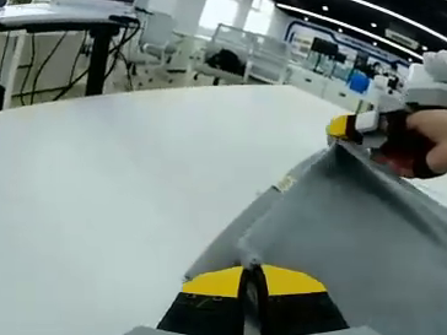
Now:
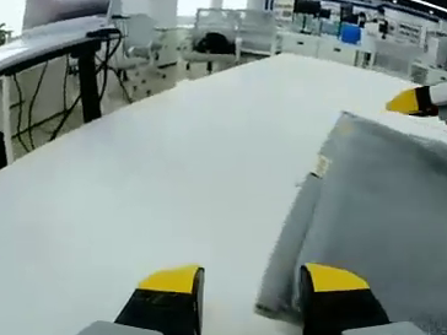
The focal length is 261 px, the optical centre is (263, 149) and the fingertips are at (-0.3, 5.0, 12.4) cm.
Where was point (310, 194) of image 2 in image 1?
[262, 204]
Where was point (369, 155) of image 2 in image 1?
[331, 182]
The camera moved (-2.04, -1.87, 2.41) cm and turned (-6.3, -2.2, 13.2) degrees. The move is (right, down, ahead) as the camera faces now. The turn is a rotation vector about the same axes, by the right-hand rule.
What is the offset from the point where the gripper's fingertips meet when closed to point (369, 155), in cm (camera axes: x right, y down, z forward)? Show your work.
Same point in image 1: (331, 182)
Lens distortion: too large to triangulate
Depth by eye ~ 29.8 cm
Right of the camera ~ 12.8 cm
Down from the camera ~ 0.7 cm
Offset = (right, down, depth) - fingertips = (12.8, 0.7, 29.8) - (-0.3, 5.0, 12.4) = (13.1, -4.3, 17.4) cm
Between the fingers? no
